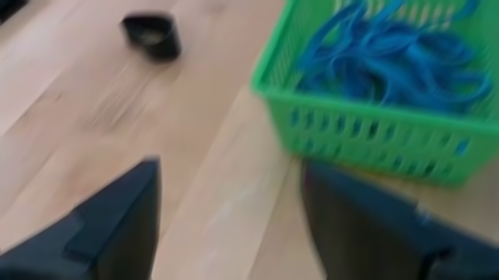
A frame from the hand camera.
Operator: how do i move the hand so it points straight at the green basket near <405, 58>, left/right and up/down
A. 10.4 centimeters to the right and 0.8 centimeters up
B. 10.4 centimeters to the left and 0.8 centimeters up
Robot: A
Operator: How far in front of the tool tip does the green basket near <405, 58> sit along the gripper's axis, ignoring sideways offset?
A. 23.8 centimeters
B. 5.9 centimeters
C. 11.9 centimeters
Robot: C
